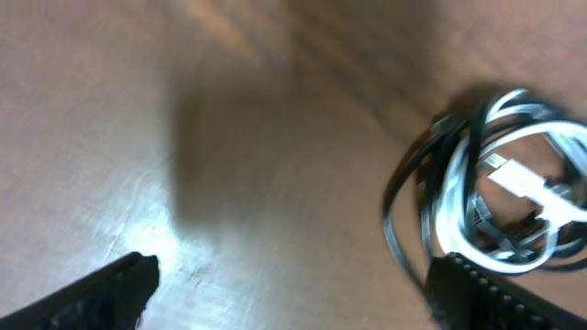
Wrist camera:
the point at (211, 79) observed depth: 0.142 m.
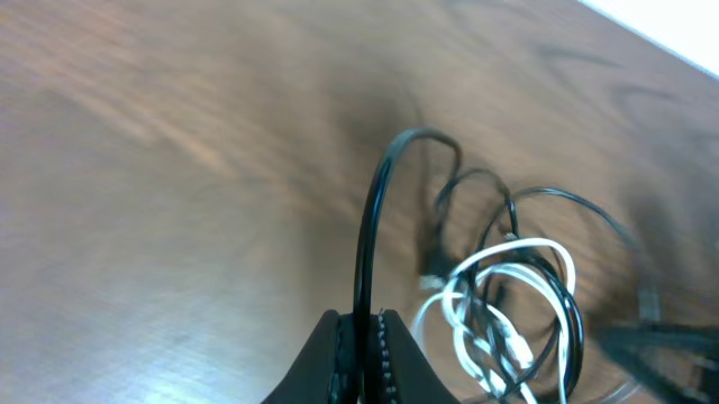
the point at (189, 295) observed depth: 0.234 m.
